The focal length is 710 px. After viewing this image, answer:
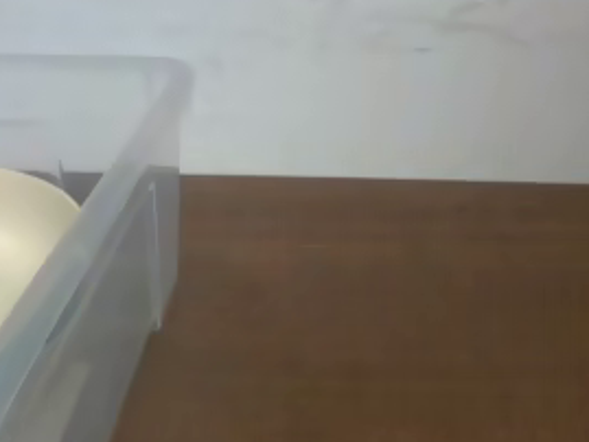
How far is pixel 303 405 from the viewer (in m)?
0.362

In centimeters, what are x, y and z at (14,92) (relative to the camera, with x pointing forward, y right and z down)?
(44.9, -17.3, -7.9)

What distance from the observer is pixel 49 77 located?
44.4 cm

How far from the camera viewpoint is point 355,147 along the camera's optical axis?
618 millimetres

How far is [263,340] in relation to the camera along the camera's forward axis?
16.25 inches

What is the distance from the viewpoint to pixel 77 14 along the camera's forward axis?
57.7cm

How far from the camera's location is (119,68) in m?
0.440

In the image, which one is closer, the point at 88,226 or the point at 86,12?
the point at 88,226

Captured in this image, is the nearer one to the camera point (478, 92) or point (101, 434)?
point (101, 434)

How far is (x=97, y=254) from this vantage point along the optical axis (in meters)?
0.243

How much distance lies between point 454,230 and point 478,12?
0.572 ft

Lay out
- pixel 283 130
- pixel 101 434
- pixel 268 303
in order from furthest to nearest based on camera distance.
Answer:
pixel 283 130 > pixel 268 303 > pixel 101 434

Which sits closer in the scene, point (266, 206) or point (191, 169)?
point (266, 206)

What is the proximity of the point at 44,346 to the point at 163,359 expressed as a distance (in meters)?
0.206

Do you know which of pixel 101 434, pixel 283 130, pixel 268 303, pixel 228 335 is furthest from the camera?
pixel 283 130

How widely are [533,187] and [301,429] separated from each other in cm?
36.2

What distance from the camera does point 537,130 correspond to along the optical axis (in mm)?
602

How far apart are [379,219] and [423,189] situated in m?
0.073

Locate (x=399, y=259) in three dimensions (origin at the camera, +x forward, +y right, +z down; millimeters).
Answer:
(499, 75, 27)

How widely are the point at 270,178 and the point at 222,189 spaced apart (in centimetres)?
4.6

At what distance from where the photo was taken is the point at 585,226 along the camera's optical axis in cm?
54.6

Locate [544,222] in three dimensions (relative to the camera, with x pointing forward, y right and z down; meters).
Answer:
(0.553, 0.197, 0.001)

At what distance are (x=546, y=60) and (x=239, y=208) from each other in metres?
0.275
